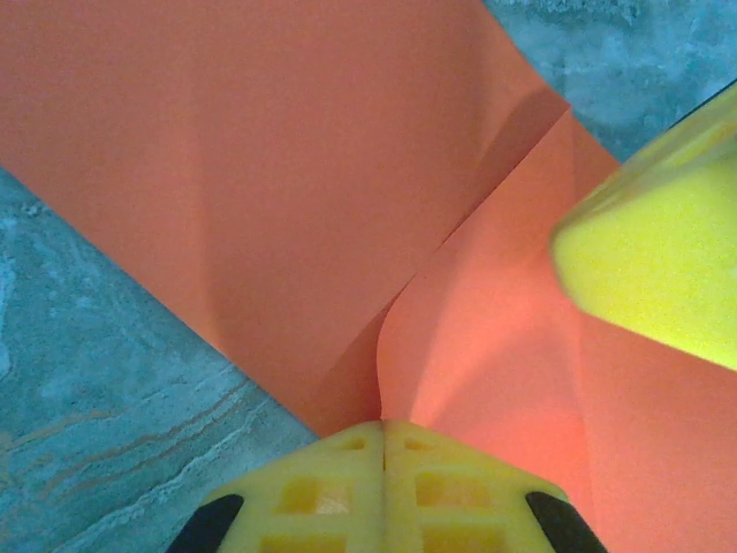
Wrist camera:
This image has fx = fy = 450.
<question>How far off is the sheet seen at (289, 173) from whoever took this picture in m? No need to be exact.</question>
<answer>0.09 meters.</answer>
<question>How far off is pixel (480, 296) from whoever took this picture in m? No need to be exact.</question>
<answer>0.10 meters.</answer>
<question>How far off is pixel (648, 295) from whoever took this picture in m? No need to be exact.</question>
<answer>0.07 meters.</answer>
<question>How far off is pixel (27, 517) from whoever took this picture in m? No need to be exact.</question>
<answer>0.07 meters.</answer>
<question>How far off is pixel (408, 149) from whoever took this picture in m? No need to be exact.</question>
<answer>0.10 meters.</answer>
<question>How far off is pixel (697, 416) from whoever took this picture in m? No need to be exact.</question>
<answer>0.12 meters.</answer>
